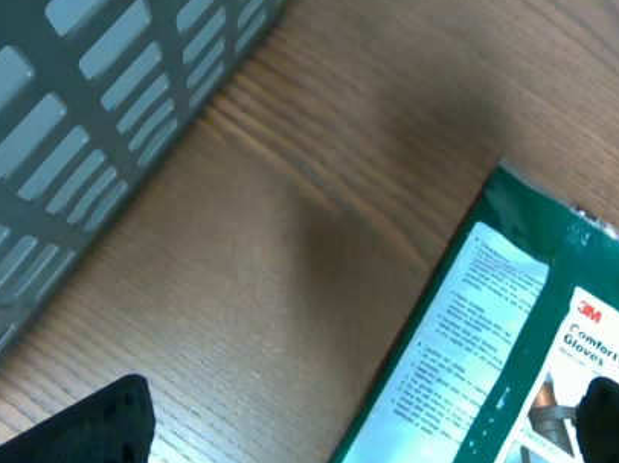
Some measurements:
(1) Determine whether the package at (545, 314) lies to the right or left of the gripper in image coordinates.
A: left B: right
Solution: B: right
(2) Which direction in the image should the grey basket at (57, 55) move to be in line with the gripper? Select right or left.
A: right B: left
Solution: A: right
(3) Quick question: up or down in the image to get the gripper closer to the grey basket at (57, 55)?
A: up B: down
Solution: A: up
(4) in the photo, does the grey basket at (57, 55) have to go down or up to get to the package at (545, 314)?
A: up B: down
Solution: B: down
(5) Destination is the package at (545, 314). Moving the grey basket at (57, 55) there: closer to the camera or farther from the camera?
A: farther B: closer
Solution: A: farther
